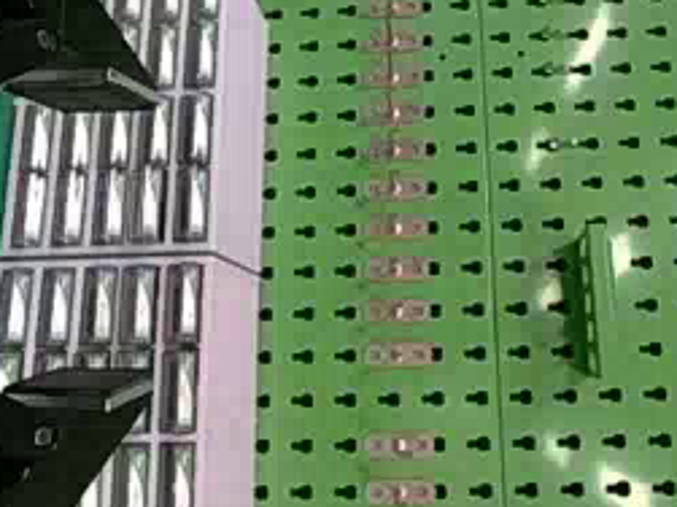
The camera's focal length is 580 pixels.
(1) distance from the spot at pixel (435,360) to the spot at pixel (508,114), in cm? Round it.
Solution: 32 centimeters
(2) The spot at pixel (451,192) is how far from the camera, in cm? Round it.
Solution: 70 centimeters
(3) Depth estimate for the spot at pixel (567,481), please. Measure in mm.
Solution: 613 millimeters
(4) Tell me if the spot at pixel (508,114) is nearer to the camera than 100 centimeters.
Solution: Yep
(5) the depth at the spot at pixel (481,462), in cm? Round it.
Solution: 63 centimeters
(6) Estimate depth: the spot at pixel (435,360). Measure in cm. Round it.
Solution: 68 centimeters
